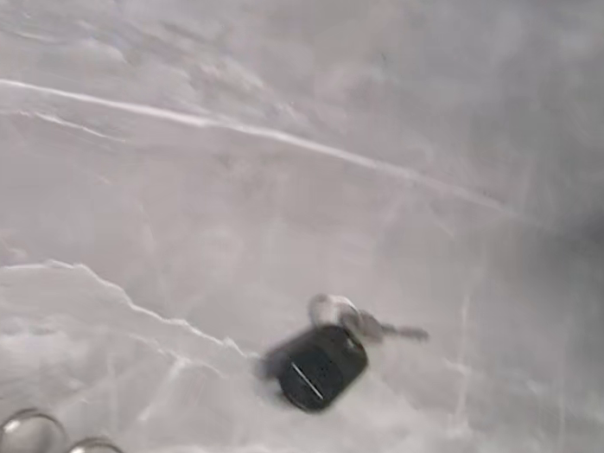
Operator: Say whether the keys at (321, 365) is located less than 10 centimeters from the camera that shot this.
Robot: no
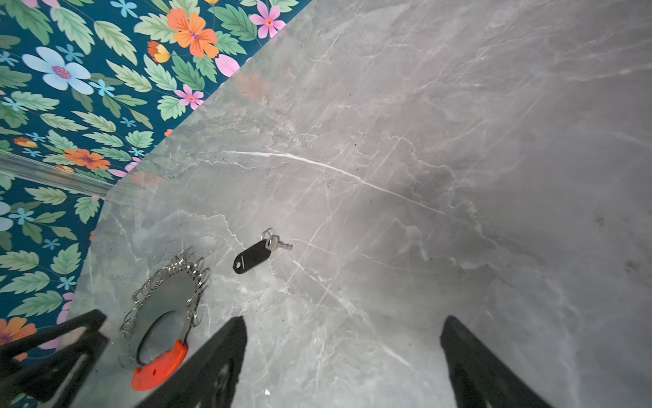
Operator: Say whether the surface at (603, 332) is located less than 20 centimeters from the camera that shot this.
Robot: yes
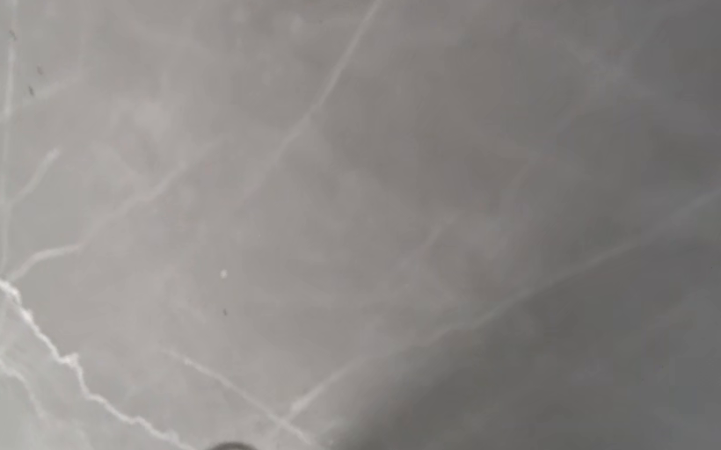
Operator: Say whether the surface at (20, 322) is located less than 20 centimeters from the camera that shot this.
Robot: yes
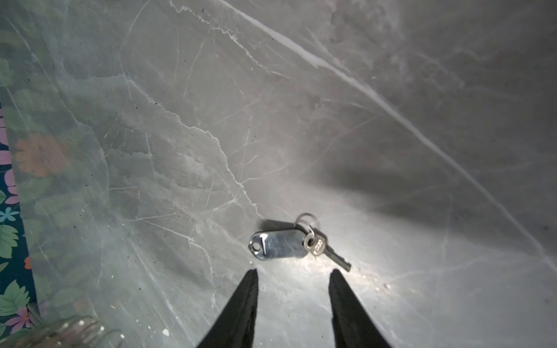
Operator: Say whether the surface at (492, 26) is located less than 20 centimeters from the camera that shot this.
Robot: yes
